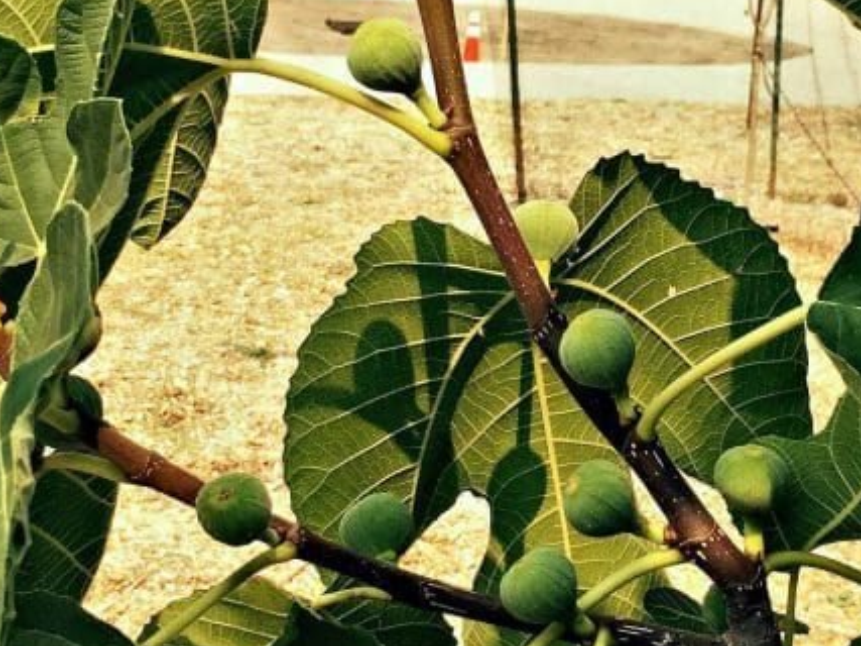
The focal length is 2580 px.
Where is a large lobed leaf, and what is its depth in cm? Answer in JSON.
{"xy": [503, 404], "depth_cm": 128.2}
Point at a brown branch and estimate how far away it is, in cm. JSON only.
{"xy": [503, 212], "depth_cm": 110.0}
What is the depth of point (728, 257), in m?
1.245
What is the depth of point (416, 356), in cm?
125.5
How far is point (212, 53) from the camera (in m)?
1.118
